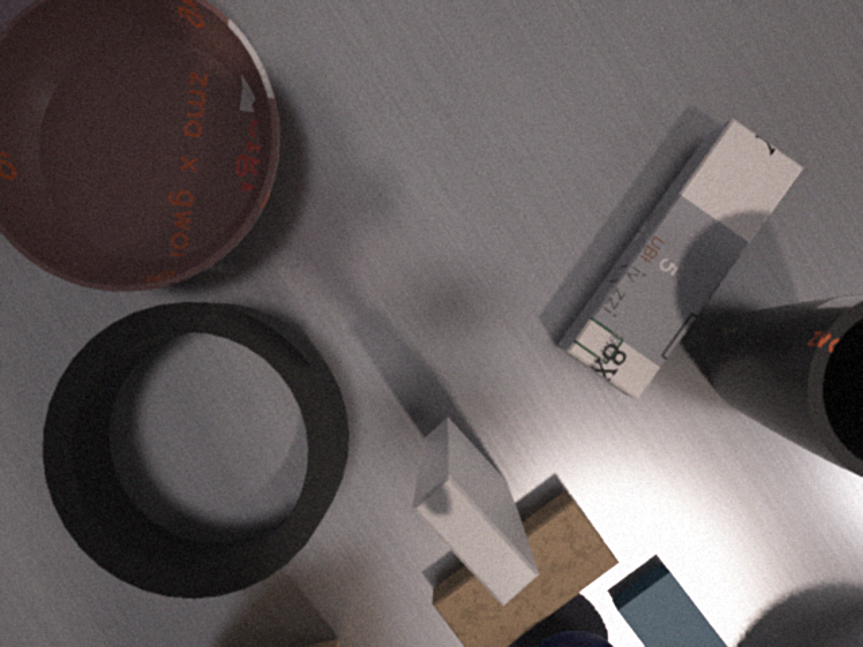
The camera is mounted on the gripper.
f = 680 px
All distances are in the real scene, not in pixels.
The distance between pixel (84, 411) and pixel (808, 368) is 213 mm.
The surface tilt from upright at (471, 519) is 90°.
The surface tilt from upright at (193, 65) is 90°.
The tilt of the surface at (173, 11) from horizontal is 63°.
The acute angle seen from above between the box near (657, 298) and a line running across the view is 55°.
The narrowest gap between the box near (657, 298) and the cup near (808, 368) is 14 mm.
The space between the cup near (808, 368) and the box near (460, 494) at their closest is 74 mm.
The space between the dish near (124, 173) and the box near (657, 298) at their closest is 107 mm.
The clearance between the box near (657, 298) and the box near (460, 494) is 45 mm.
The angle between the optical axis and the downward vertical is 2°.
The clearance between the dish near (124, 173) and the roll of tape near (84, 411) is 5 mm.
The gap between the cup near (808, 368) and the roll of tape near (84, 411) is 125 mm.
